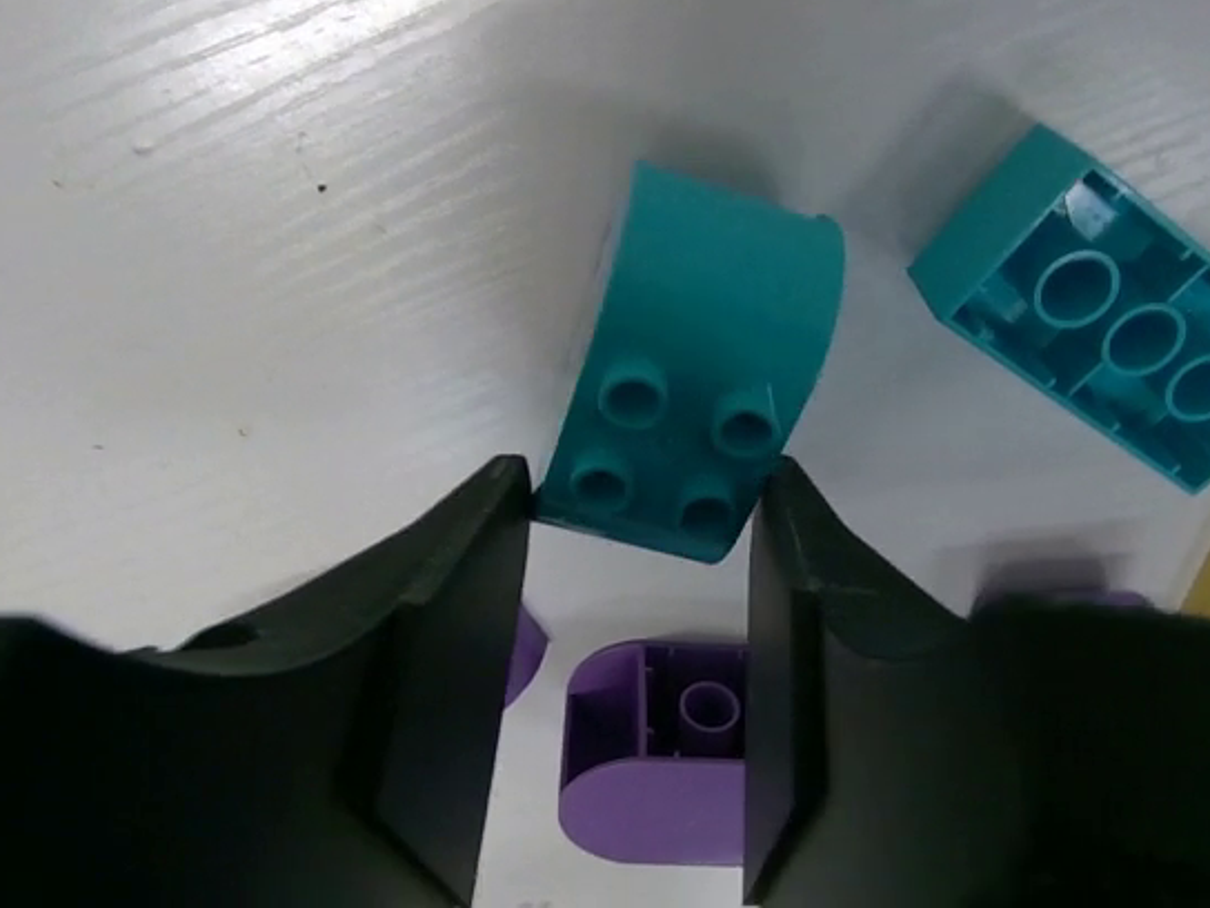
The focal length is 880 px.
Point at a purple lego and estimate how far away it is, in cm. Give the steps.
Position in the image: (655, 735)
Edge pixels: (651, 862), (653, 641)
Span in pixels = sqrt((653 - 651)^2 + (862 - 641)^2) = 221 px
True span: about 4.7 cm
Distance from the camera = focal length * true span / span in pixels = 880 * 4.7 / 221 = 18.7 cm
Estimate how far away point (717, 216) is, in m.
0.120
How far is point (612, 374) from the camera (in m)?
0.118
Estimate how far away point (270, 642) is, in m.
0.071
